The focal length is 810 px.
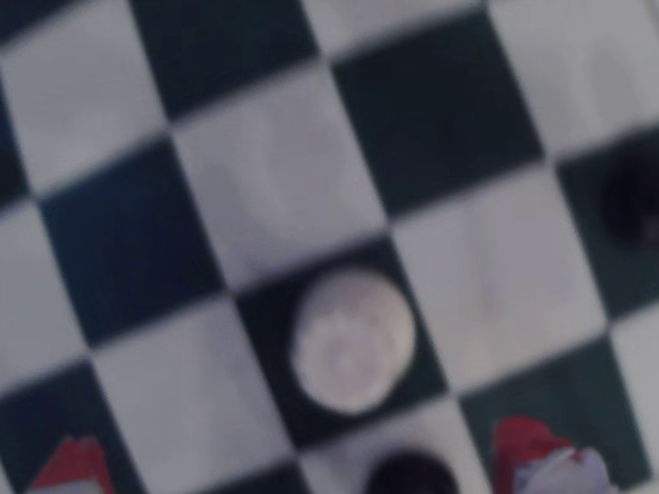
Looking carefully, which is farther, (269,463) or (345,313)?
(269,463)

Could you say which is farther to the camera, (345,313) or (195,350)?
(195,350)

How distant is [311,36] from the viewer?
6.57 inches

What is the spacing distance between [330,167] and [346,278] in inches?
0.93

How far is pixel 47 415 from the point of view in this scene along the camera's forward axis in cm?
17.4

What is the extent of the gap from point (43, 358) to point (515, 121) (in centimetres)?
11.9

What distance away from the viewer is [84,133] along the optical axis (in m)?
0.171

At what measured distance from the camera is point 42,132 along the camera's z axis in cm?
17.2

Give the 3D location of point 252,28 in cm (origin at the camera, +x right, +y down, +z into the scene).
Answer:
(-1.7, -4.7, 16.7)

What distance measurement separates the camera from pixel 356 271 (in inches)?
6.66

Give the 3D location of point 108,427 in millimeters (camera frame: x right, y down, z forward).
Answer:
(-52, 41, 174)

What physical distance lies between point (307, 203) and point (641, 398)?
0.085m

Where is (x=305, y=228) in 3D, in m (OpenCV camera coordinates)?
(-0.005, -0.004, 0.170)

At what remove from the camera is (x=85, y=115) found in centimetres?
17.1

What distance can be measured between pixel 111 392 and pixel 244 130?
0.216ft

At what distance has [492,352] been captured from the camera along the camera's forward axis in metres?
0.169

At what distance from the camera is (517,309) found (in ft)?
0.552

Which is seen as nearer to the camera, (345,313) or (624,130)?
(345,313)

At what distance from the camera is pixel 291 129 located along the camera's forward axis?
0.553 ft

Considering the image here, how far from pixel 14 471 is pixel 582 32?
168 millimetres

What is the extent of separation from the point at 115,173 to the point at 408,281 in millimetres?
69
